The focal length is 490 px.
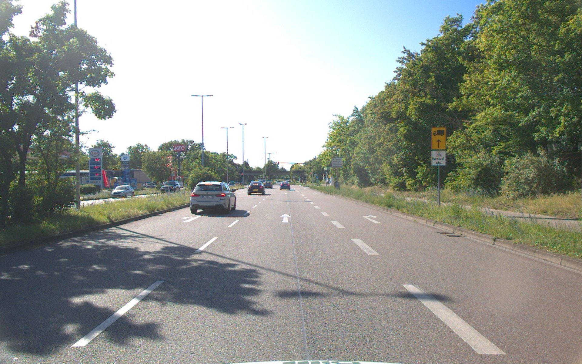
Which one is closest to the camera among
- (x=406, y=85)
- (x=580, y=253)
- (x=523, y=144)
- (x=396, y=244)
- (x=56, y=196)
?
(x=580, y=253)

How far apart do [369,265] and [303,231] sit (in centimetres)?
623

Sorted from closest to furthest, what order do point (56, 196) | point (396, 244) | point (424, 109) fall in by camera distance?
1. point (396, 244)
2. point (56, 196)
3. point (424, 109)

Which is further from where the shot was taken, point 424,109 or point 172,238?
point 424,109

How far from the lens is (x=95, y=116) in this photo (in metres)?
15.9

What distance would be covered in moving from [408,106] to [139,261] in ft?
106

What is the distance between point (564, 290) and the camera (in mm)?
7060

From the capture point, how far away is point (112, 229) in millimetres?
15722

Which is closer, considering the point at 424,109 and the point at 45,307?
the point at 45,307

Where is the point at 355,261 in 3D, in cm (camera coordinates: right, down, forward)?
(116, 154, 955)

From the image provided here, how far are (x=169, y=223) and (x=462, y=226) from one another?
405 inches

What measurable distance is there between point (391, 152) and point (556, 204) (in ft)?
92.1

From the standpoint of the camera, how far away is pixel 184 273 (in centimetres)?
828

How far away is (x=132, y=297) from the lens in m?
6.60

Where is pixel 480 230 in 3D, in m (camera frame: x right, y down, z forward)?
(5.21, 1.40, 13.80)

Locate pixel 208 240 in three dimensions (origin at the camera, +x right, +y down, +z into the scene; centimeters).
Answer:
(-228, 155, 1283)

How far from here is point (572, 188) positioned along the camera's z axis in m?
20.5

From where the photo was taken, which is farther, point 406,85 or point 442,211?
point 406,85

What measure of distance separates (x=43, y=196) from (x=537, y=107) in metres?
20.9

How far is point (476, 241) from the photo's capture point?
1281 centimetres

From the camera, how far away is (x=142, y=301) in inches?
253

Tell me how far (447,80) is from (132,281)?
3303 cm

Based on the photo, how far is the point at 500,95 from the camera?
25.5 m
